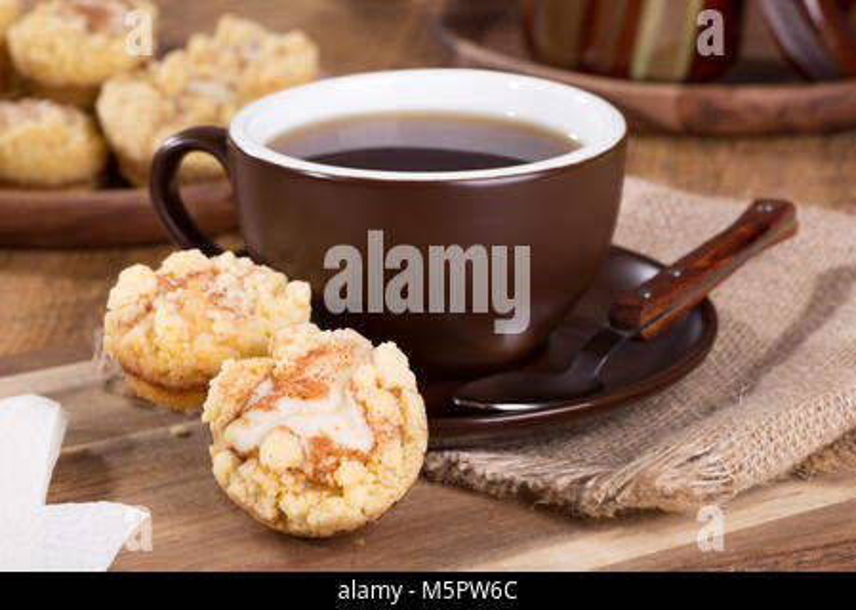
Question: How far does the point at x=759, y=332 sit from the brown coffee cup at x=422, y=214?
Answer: The point at x=759, y=332 lies at a distance from the brown coffee cup at x=422, y=214 of about 4.9 inches.

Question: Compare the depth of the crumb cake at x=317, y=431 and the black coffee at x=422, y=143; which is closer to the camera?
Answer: Comparing the crumb cake at x=317, y=431 with the black coffee at x=422, y=143, the nearer to the camera is the crumb cake.

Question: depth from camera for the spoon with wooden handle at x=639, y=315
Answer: From the lens, the spoon with wooden handle at x=639, y=315 is about 19.9 inches away.

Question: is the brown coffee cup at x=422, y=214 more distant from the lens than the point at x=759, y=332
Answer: no

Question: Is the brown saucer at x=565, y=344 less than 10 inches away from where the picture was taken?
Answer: no

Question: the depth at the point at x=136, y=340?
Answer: Measured from the camera, the point at x=136, y=340 is 18.8 inches away.

